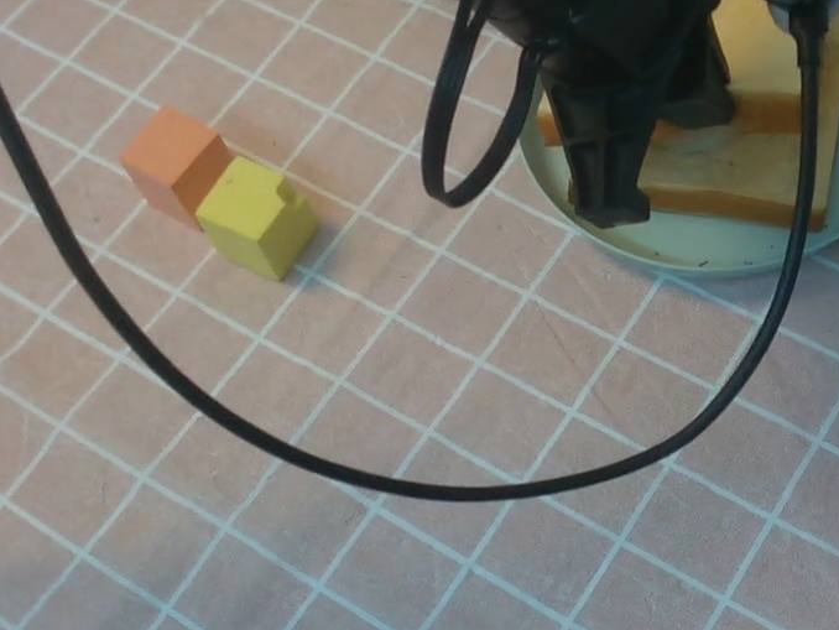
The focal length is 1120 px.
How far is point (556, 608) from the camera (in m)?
0.451
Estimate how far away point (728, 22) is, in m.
0.510
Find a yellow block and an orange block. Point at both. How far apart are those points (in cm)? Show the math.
Yellow block: at (253, 214), depth ≈ 50.2 cm
Orange block: at (176, 159), depth ≈ 51.6 cm
Offset across the image ≈ 4.8 cm
Depth offset = 51.6 - 50.2 = 1.4 cm
Distance = √(offset across the image² + depth offset²) = √(4.8² + 1.4²) = 5.0 cm
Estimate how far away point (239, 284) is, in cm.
53.1
